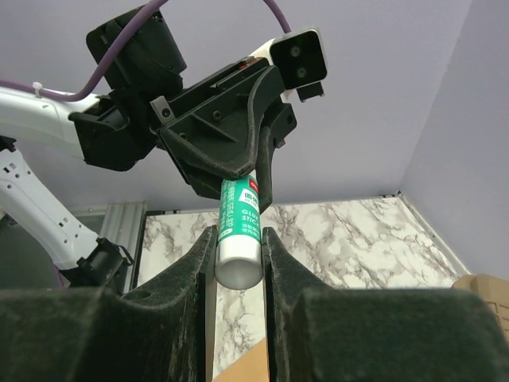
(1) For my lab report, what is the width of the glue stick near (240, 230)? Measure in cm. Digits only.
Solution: 1.8
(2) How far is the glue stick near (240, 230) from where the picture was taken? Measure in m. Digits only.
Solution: 0.127
